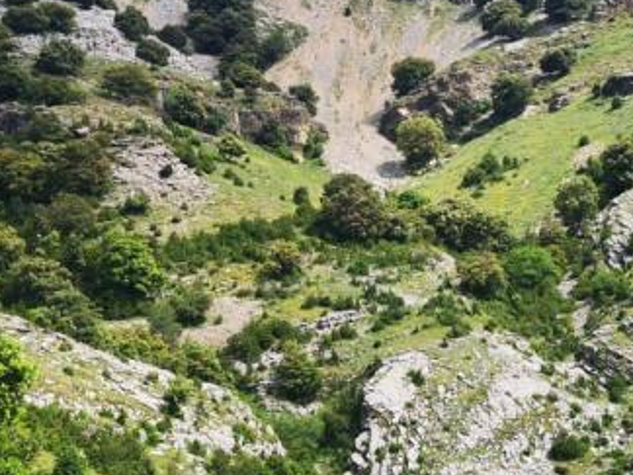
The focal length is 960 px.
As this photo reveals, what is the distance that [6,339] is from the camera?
2607 centimetres

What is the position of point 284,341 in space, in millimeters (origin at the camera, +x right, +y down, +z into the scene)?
(-1939, 6404, 58999)

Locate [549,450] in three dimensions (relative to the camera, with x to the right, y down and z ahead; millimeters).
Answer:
(12785, 11663, 51901)

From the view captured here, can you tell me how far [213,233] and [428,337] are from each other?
73.3 feet

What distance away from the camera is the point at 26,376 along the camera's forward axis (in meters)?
25.0

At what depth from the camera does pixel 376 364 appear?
54765 mm

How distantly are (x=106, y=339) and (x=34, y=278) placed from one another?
30.0 ft

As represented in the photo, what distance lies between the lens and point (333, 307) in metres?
62.8

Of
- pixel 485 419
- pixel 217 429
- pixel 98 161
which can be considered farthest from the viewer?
pixel 98 161

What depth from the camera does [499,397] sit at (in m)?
53.1

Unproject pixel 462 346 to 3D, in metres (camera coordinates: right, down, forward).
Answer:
(8.53, 6.42, 55.79)

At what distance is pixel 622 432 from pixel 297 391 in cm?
1855

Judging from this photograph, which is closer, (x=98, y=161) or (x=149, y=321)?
(x=149, y=321)

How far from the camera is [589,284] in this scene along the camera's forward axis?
224 ft

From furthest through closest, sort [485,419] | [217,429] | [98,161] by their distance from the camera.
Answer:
[98,161]
[485,419]
[217,429]

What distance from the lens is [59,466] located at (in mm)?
28659

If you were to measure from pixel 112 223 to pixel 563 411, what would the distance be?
117ft

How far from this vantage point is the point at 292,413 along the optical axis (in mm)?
53727

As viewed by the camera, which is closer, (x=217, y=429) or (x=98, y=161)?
(x=217, y=429)

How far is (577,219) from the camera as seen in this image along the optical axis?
77.7 meters

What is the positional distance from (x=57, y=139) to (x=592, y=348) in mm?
46416

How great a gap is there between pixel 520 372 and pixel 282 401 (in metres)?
14.0
